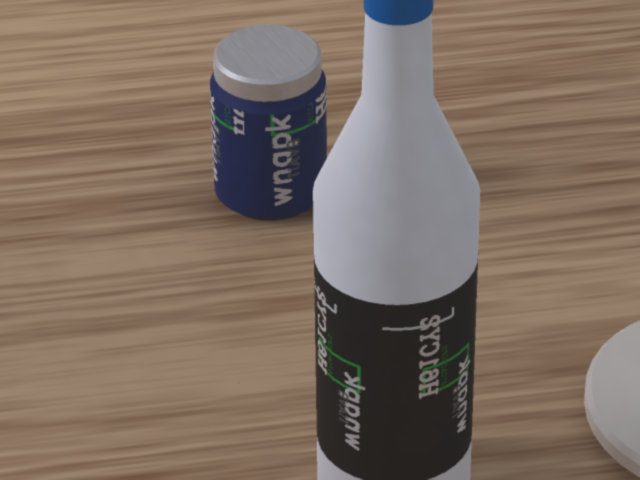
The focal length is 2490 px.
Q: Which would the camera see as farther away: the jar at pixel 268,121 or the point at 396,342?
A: the jar at pixel 268,121
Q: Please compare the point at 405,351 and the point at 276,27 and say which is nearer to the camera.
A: the point at 405,351
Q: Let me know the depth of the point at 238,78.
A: about 4.5ft
